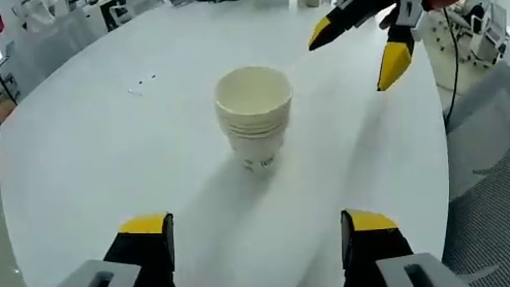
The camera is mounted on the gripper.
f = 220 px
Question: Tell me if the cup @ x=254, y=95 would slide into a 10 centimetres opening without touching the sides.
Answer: yes

